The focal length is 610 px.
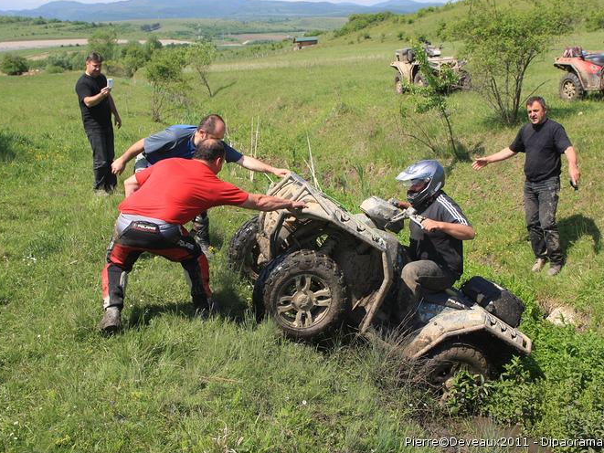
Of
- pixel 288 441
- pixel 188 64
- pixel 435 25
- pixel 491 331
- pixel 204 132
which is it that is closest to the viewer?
pixel 288 441

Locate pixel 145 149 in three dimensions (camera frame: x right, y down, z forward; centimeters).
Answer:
(-166, -82, 650)

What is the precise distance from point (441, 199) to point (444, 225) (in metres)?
0.35

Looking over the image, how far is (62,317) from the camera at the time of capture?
555 cm

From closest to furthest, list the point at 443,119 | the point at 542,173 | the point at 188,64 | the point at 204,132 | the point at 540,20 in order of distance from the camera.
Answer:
the point at 204,132 < the point at 542,173 < the point at 540,20 < the point at 443,119 < the point at 188,64

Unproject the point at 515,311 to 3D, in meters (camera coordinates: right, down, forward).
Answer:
(1.99, 0.80, 5.67)

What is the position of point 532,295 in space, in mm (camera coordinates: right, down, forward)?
(2755, 825, 7274)

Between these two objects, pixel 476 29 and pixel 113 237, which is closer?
pixel 113 237

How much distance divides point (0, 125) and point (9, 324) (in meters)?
14.4

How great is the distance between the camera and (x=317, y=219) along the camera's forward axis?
5.44 meters

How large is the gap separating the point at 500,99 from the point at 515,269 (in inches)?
204

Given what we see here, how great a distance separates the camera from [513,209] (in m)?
9.40

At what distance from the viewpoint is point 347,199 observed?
36.2ft

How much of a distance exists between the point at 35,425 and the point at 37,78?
44.2m

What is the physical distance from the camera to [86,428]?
4119mm

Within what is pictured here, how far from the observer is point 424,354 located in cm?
528

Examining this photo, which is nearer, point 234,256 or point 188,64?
point 234,256

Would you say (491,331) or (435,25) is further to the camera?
(435,25)

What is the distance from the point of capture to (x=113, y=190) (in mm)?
9558

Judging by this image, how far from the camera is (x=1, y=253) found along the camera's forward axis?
715cm

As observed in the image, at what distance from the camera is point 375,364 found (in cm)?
524

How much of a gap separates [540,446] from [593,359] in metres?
1.11

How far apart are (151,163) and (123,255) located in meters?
1.71
